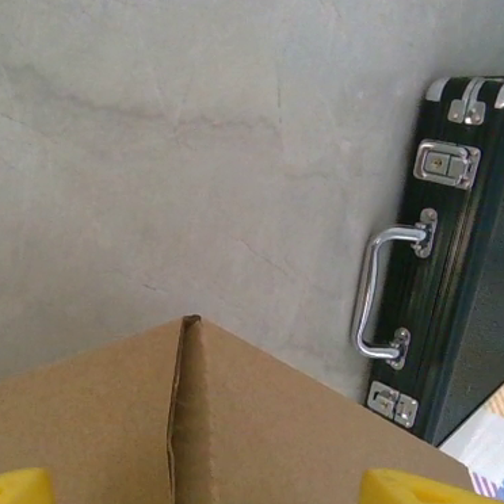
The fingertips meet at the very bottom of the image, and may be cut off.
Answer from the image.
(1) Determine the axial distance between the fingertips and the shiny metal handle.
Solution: About 27.9 cm
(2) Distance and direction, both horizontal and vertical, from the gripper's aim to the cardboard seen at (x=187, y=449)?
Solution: Left: 0.3 cm / up: 0.4 cm
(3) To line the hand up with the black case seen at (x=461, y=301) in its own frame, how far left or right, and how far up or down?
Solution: Right: 18.2 cm / down: 9.5 cm
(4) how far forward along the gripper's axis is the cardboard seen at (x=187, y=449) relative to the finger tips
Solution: About 0.8 cm
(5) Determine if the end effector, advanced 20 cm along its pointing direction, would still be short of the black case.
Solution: Yes
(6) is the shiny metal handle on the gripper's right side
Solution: Yes
